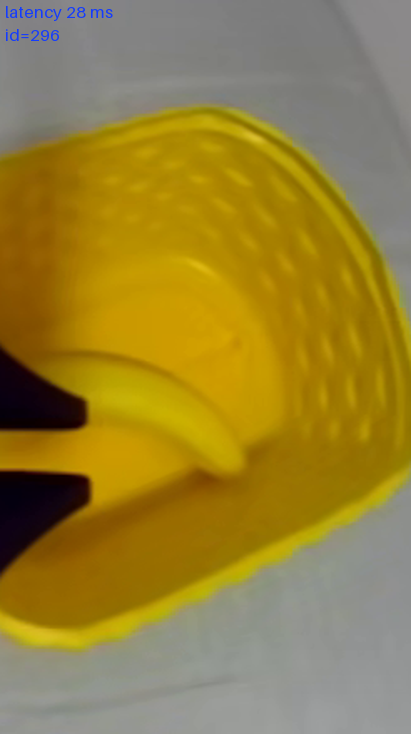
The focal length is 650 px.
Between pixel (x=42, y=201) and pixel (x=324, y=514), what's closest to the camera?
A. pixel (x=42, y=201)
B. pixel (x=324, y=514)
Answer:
B.
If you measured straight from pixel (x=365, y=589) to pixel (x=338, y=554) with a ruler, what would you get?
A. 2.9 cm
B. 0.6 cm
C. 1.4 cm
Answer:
A.
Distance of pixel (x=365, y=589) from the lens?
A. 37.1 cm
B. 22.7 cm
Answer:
A.
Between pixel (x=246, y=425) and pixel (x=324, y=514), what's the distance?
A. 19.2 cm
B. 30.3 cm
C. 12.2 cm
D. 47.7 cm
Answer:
C.
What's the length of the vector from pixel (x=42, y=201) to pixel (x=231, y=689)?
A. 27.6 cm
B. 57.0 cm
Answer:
A.
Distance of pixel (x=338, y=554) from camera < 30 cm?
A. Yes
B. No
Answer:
B.
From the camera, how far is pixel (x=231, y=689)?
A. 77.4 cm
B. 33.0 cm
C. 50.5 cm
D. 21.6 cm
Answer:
B.
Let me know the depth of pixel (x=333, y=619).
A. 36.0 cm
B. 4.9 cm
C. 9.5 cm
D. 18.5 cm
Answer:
A.
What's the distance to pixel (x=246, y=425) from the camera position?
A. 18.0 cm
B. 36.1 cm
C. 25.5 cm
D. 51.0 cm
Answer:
B.
